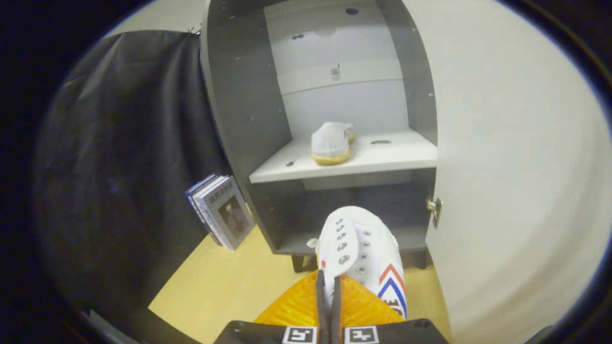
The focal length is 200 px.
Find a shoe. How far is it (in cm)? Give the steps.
Pixel: (335, 135)
Opposite edges: (311, 143), (349, 143)
Size in pixels = 349 - 311 = 38 px
Real size ~ 5.9 cm
Depth = focal length * real size / size in pixels = 200 * 5.9 / 38 = 31.1 cm
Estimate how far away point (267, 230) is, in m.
0.389
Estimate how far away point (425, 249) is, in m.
0.355
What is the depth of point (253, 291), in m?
0.445
